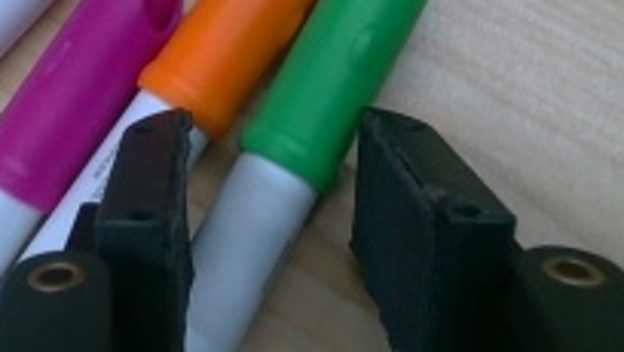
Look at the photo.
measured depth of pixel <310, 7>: 11.7 centimetres.
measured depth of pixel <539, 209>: 11.7 centimetres.
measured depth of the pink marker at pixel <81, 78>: 10.4 centimetres.
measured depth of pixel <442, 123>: 11.9 centimetres.
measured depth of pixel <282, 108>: 10.7 centimetres.
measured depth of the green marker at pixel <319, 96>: 10.5 centimetres.
